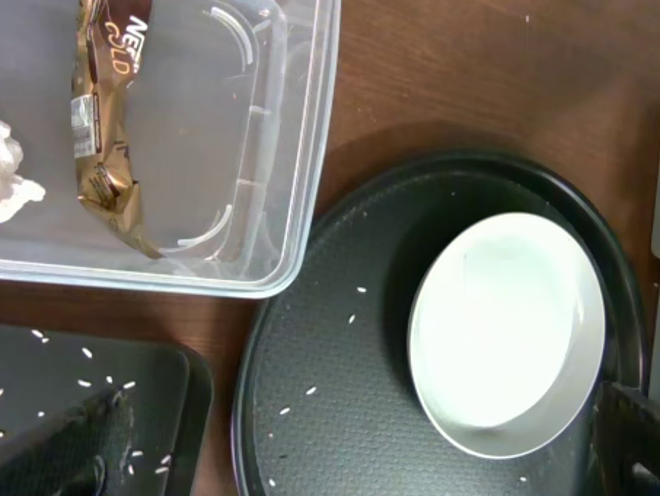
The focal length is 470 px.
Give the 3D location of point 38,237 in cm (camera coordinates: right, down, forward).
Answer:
(-15.5, -0.6, 26.5)

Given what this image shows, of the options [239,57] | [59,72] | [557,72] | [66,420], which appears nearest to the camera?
[66,420]

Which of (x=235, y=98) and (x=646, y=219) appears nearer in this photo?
(x=235, y=98)

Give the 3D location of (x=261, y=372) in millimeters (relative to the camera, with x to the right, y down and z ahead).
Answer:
(-43, 79, 306)

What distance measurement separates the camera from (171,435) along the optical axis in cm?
28.9

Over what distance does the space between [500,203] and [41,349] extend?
32.3cm

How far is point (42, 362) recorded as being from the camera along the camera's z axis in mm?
268

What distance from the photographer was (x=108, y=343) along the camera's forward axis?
0.279 m

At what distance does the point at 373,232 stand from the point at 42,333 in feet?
0.675

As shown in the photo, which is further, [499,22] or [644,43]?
[644,43]

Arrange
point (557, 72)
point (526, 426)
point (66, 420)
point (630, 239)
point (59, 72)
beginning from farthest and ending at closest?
point (630, 239) > point (557, 72) > point (526, 426) > point (59, 72) > point (66, 420)

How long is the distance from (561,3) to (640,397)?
0.428 metres

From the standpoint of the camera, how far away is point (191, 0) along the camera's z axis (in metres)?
0.292

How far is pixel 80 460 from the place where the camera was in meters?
0.082

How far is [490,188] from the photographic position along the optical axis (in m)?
0.366

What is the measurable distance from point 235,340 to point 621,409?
25.1cm

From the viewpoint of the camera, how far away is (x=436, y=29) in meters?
0.356

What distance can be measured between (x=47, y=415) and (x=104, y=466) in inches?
8.60

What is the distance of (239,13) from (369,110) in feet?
0.343

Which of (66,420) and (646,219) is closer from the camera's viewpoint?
(66,420)

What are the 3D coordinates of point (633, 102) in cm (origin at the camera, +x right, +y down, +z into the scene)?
(29.1, -13.9, 42.8)

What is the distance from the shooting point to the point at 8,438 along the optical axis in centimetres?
26.3

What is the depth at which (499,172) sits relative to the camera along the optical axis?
36.3 centimetres
